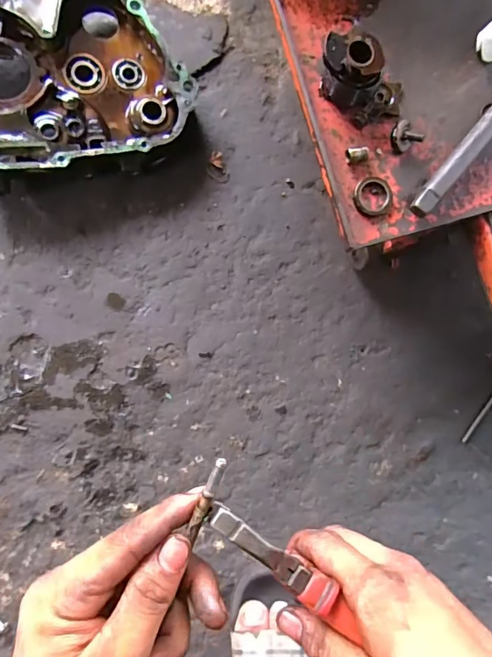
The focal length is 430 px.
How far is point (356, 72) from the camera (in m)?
0.28
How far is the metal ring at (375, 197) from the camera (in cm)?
30.7
